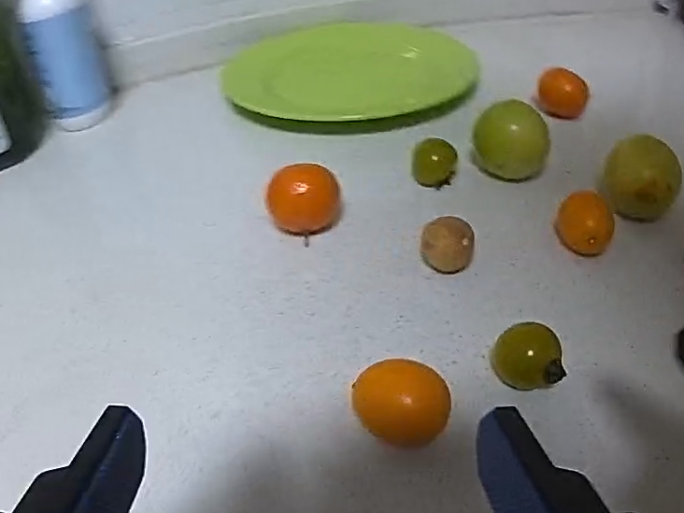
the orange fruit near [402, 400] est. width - 1.5 inches
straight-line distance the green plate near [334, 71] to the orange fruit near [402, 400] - 14.6 inches
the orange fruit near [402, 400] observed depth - 8.1 inches
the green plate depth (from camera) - 19.7 inches
